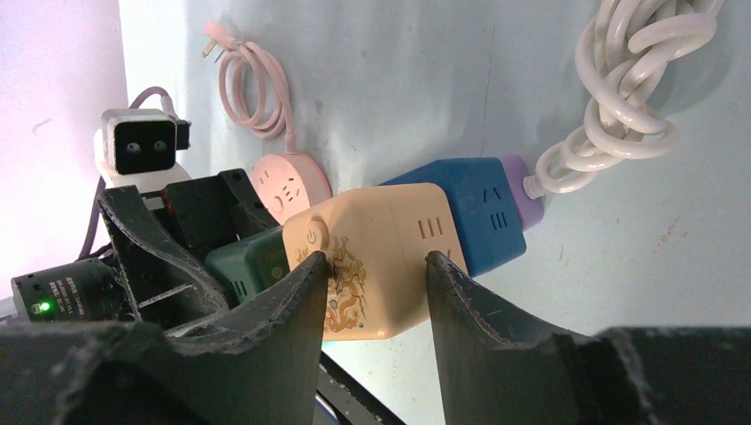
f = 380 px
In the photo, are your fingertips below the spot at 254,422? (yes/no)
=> no
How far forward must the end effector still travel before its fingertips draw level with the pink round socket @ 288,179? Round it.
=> about 0.17 m
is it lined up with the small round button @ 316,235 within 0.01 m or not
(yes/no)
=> no
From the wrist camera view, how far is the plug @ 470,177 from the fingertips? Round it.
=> about 0.07 m
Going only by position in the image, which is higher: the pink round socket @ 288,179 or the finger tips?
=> the pink round socket @ 288,179
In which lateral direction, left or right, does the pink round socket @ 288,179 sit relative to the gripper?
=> left
